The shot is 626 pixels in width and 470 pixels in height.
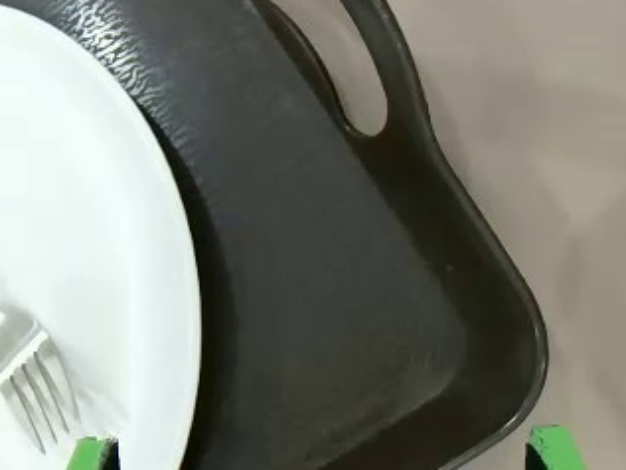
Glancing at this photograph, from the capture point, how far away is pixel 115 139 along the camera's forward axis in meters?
0.233

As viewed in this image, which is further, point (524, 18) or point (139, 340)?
point (524, 18)

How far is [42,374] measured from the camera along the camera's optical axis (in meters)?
0.235

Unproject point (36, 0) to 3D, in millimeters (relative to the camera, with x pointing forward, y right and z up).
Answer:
(268, -113, 96)

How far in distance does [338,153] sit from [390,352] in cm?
7.0

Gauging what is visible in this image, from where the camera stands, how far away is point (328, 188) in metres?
0.244

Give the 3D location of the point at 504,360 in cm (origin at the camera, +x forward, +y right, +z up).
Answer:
(21.7, 6.0, -3.9)

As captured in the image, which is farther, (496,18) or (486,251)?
(496,18)

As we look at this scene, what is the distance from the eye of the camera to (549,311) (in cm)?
23.4

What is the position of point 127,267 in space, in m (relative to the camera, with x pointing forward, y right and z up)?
(0.229, -0.061, -0.011)

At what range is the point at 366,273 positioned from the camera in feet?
0.784

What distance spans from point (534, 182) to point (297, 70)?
0.092 metres

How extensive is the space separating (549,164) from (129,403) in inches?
6.45

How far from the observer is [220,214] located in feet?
0.814

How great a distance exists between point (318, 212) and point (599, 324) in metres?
0.104

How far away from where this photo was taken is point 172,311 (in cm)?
22.4

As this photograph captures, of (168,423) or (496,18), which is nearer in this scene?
(168,423)

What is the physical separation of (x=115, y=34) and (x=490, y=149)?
0.482 ft

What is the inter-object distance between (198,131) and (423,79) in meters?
0.082

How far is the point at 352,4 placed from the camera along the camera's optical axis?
0.222 meters

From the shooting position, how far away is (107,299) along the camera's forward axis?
0.231 meters
